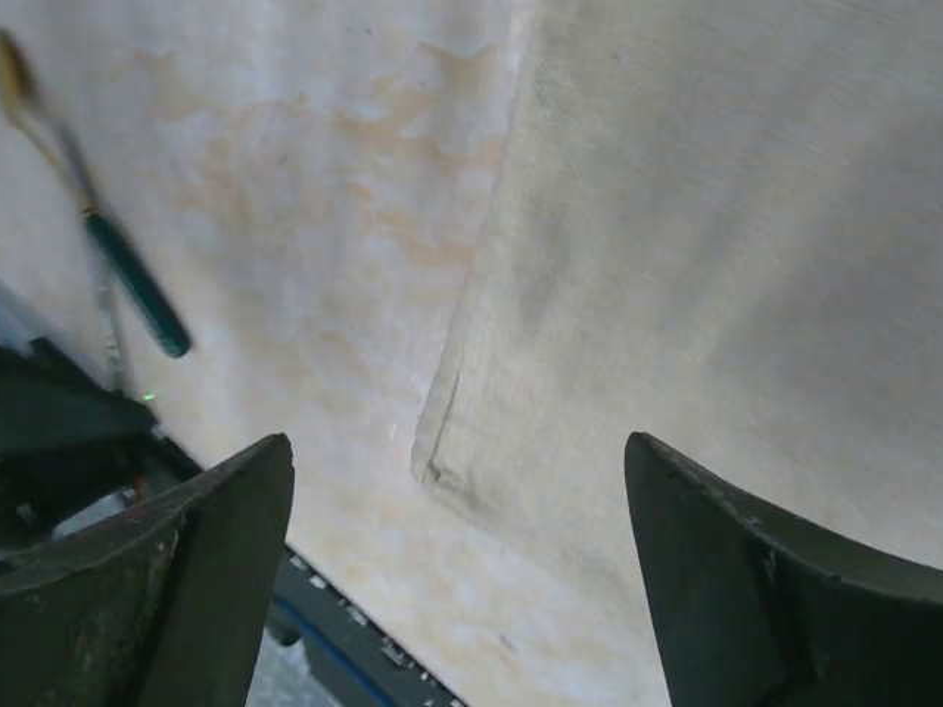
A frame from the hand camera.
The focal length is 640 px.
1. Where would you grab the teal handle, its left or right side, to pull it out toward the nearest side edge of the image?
Left.
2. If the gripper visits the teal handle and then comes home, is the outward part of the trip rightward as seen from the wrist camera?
No.
